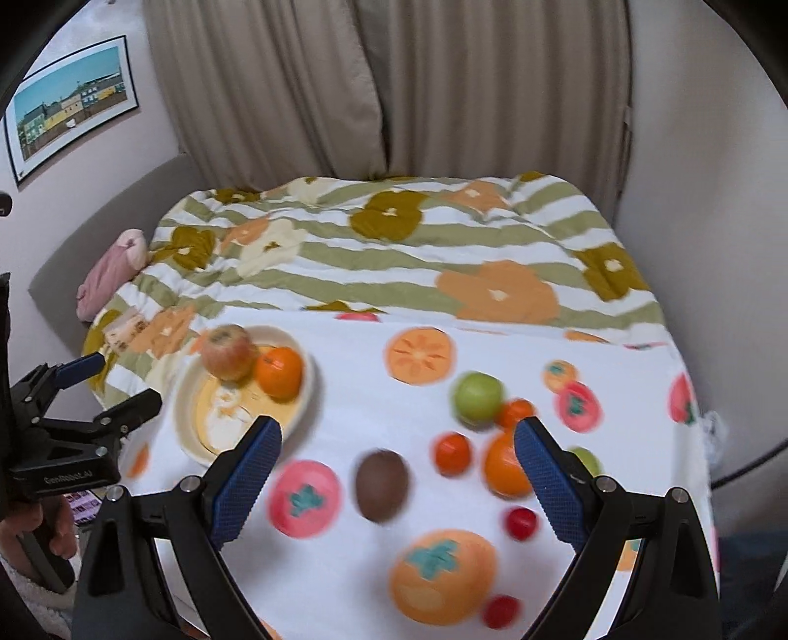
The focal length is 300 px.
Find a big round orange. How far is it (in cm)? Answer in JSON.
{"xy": [505, 476], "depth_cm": 21.8}
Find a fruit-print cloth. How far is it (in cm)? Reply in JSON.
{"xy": [324, 585], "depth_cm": 19.7}
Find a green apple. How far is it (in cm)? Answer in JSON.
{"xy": [477, 396], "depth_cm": 26.8}
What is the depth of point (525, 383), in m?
0.32
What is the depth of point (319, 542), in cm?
22.7
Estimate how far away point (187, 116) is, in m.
0.96
